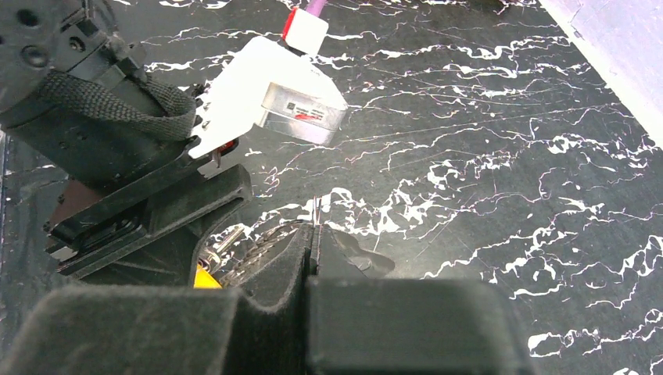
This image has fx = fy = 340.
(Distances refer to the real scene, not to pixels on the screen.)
point-to-point distance pixel 195,95–pixel 95,194: 7.1 cm
pixel 574,39/pixel 95,194 closer to camera: pixel 95,194
depth to pixel 342,26: 45.8 cm
real distance pixel 573,335 to pixel 570,133: 27.4 cm
camera range to pixel 570,133: 46.0 cm
range offset pixel 573,335 behind pixel 173,213: 16.1 cm
spatial distance pixel 342,26 to pixel 574,39: 42.2 cm
depth reading for pixel 195,95: 18.6 cm
